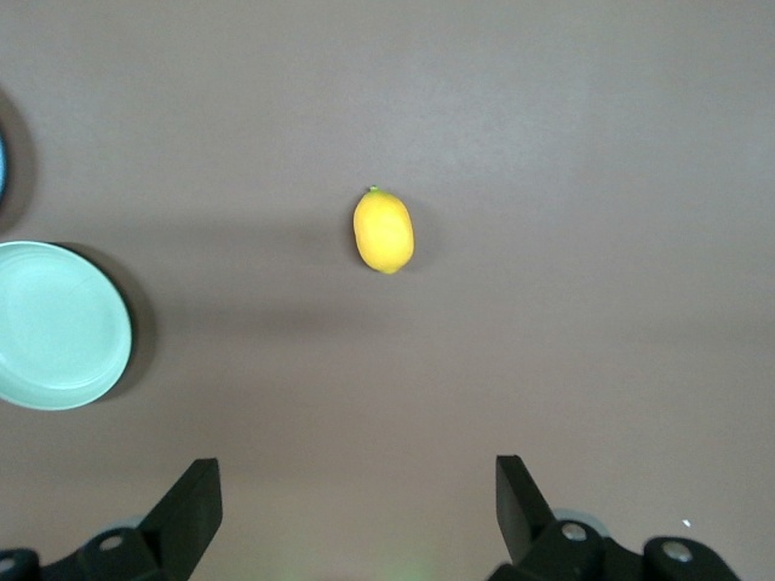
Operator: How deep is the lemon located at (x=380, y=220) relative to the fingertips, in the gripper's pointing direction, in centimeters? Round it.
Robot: Approximately 32 cm
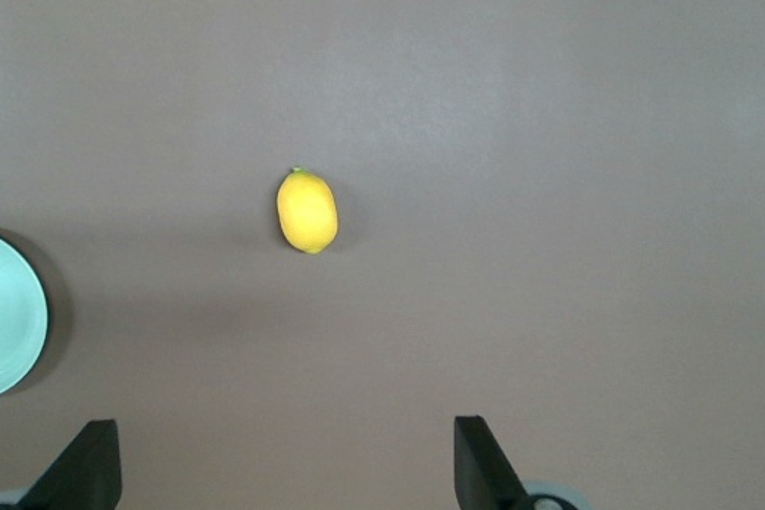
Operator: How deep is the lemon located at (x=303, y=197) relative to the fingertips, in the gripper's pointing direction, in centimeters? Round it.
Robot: Approximately 42 cm
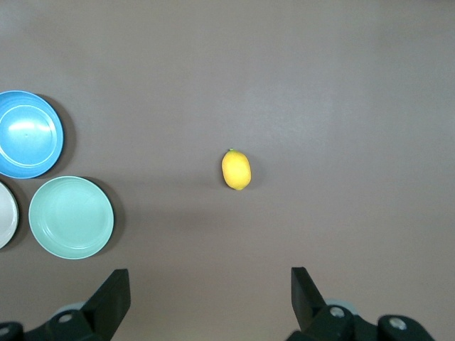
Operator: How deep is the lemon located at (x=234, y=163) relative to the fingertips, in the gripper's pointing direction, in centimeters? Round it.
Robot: Approximately 42 cm
